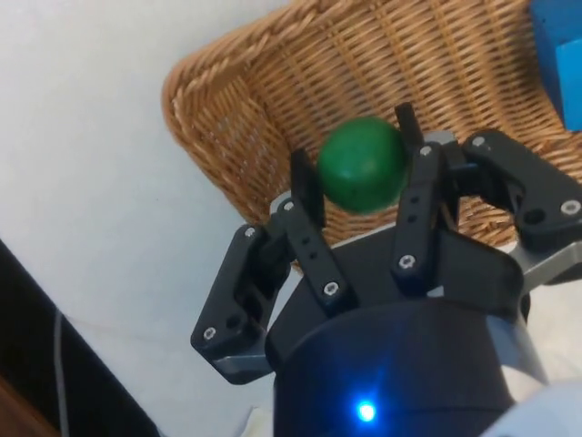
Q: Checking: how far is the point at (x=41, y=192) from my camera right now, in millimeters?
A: 428
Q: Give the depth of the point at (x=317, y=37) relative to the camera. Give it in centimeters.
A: 30
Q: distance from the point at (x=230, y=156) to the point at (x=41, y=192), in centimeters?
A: 19
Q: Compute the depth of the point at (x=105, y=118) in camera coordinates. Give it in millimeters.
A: 375
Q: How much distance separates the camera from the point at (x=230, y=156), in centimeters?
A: 32
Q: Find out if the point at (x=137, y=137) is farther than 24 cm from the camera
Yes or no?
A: Yes.
